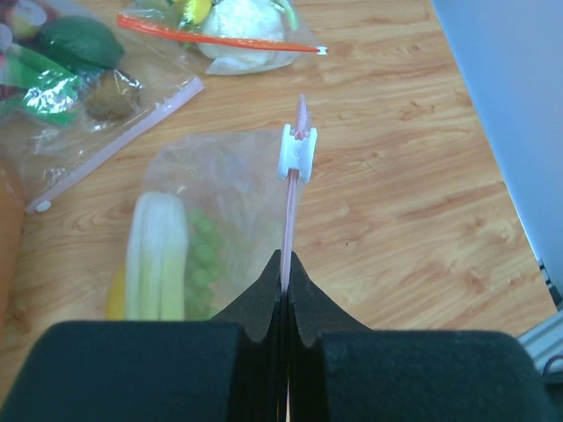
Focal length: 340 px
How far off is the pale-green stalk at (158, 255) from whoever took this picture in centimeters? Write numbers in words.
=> thirty-eight centimetres
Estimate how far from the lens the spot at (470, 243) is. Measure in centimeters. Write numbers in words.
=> fifty-nine centimetres
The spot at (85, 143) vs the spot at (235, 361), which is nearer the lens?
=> the spot at (235, 361)
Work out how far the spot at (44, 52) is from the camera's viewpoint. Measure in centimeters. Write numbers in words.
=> thirty-seven centimetres
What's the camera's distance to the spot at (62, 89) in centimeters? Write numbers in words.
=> forty centimetres
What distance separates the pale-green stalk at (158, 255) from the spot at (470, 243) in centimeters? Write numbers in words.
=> fifty centimetres
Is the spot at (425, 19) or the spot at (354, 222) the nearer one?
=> the spot at (354, 222)
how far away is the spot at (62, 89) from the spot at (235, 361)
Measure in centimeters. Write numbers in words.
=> forty-seven centimetres
